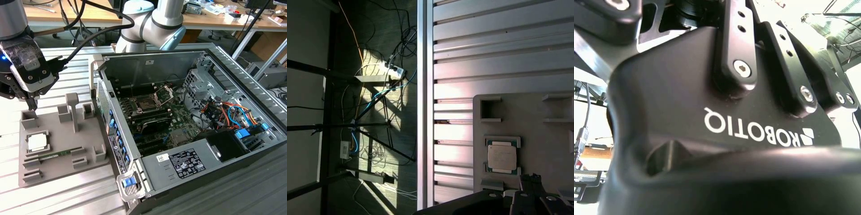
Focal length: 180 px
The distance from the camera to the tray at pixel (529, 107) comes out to 12.6 inches.
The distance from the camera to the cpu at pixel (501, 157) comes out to 12.3 inches.
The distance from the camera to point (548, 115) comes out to 12.4 inches.
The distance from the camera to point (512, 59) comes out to 12.9 inches.
